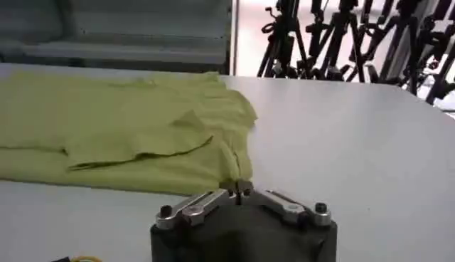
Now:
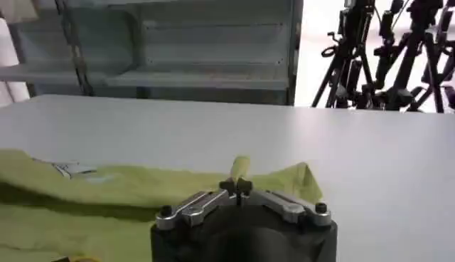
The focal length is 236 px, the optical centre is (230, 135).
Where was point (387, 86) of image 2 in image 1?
[318, 63]
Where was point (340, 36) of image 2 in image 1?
[279, 13]
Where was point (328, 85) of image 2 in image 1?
[268, 60]
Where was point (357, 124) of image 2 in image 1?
[265, 89]
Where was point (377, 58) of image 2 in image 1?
[309, 35]
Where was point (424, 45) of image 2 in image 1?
[349, 25]
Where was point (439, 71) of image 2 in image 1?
[363, 51]
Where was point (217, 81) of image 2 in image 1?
[153, 53]
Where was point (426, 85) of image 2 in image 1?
[353, 64]
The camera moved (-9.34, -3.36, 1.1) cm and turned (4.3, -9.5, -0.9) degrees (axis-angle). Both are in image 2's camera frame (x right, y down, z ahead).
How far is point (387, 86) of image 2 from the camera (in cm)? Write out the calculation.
Match in image 1: (318, 63)
Lens distortion: small
Without the rotation = (318, 63) rotated by (-4.3, 9.5, 0.9) degrees = (365, 79)
Shift in x = 365 - 387 = -22 px
Pixels from centre = 365 - 230 = 135 px
Depth = (focal length * move right - pixels from centre * move ahead) / shift = (236 * (-9.34) - 135 * 1.1) / (-22) = (-2204.24 - 148.5) / (-22) = -2352.74 / (-22) = 106.9 cm
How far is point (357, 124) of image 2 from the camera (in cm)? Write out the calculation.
Match in image 1: (265, 89)
Lens distortion: small
Without the rotation = (265, 89) rotated by (-4.3, 9.5, 0.9) degrees = (306, 107)
Shift in x = 306 - 357 = -51 px
Pixels from centre = 306 - 230 = 76 px
Depth = (focal length * move right - pixels from centre * move ahead) / shift = (236 * (-9.34) - 76 * 1.1) / (-51) = (-2204.24 - 83.6) / (-51) = -2287.84 / (-51) = 44.9 cm
